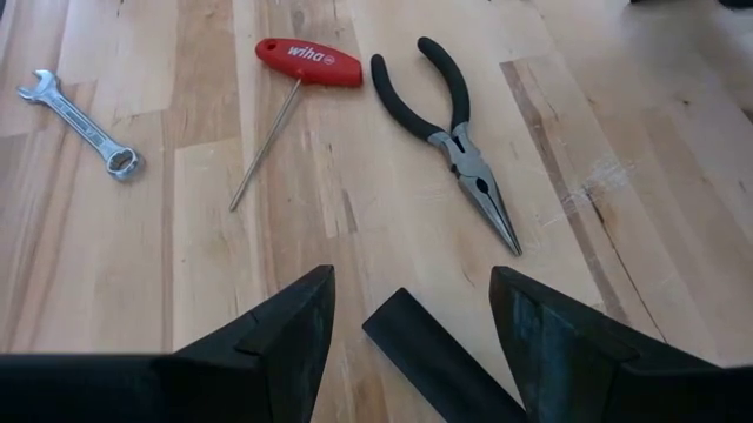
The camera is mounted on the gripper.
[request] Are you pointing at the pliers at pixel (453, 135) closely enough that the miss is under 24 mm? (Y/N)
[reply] N
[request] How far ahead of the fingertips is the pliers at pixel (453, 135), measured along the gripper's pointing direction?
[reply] Something like 5.2 in.
